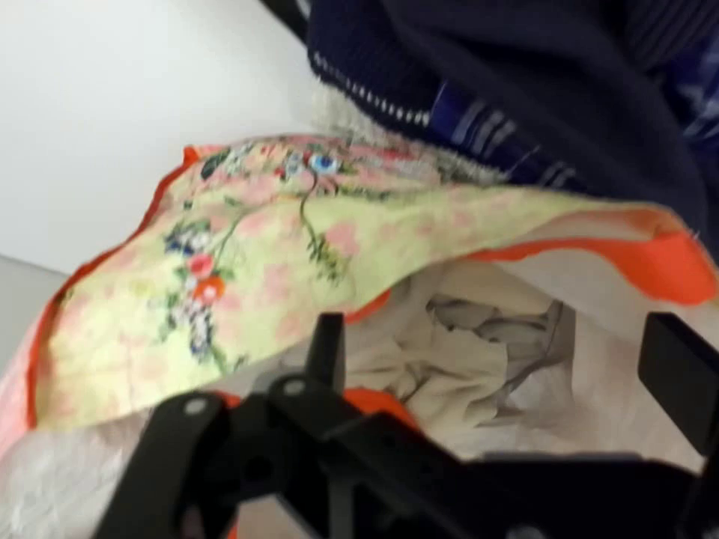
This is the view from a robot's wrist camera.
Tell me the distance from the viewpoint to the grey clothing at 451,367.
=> 23.4 inches.
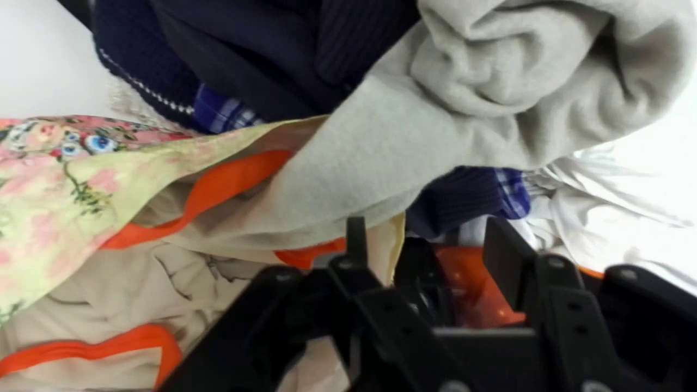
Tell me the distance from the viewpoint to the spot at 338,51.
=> 11.0 inches.
